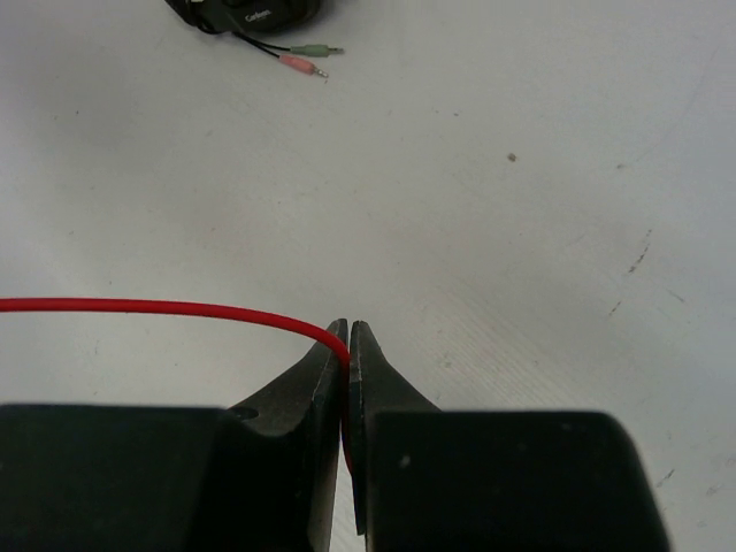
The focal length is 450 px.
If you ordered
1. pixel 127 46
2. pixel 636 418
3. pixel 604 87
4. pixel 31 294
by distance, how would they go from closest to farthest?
1. pixel 636 418
2. pixel 604 87
3. pixel 31 294
4. pixel 127 46

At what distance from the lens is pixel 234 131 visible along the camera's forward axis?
1.265 feet

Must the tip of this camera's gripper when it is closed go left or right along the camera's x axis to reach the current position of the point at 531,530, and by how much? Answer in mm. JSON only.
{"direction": "right", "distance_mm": 17}

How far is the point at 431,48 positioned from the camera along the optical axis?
36.6cm

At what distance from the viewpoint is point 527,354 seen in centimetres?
29.8

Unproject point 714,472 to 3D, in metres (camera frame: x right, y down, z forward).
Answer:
(0.204, 0.112, 0.262)

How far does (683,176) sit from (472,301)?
168 mm

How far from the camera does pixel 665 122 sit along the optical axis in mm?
315

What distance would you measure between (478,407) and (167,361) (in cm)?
23.6

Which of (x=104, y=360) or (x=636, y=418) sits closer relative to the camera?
(x=636, y=418)

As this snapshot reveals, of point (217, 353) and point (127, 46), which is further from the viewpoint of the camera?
point (127, 46)

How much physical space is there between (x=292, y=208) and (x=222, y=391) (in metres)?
0.15

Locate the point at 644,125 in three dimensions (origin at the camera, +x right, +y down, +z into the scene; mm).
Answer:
(197, -112, 317)

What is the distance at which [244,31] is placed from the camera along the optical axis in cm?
38.0

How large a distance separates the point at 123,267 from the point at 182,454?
1.294 feet

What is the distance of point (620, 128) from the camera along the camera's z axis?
0.32m

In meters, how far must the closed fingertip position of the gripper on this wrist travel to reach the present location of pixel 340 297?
0.18

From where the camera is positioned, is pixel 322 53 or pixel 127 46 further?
pixel 127 46

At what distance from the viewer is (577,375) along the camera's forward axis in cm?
28.9

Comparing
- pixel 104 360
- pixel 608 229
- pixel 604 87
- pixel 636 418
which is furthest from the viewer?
pixel 104 360

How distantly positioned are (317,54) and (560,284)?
0.27 m

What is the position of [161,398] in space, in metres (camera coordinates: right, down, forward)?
(-0.158, 0.088, 0.341)

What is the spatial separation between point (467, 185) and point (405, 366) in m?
0.14

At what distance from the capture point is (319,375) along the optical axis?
0.10 metres

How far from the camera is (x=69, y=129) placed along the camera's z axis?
424 millimetres

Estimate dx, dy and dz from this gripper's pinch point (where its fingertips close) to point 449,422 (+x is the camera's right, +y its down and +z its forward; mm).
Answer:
(12, -6, -115)

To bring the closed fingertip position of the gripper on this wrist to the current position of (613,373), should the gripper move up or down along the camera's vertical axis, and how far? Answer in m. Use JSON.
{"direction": "down", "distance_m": 0.041}
